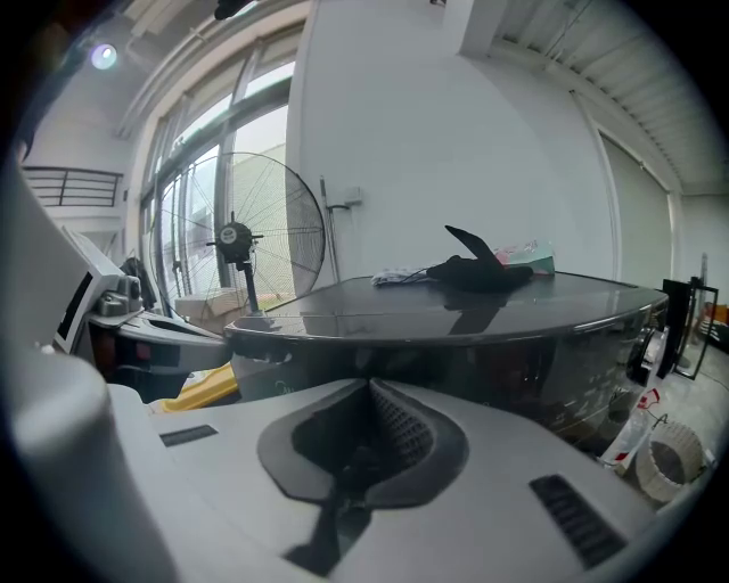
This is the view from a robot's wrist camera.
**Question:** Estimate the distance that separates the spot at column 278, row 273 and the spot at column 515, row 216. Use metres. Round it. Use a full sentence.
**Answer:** In the real scene, the spot at column 278, row 273 and the spot at column 515, row 216 are separated by 1.39 metres, point to point.

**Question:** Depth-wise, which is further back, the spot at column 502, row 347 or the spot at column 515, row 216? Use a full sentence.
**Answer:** Checking the spot at column 502, row 347 against the spot at column 515, row 216, the farther from the camera turns out to be the spot at column 515, row 216.

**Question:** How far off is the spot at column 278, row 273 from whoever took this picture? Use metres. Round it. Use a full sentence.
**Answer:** The spot at column 278, row 273 is at a depth of 0.94 metres.

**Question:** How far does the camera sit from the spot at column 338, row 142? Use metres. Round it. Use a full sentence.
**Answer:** The z-distance from the camera to the spot at column 338, row 142 is 0.77 metres.

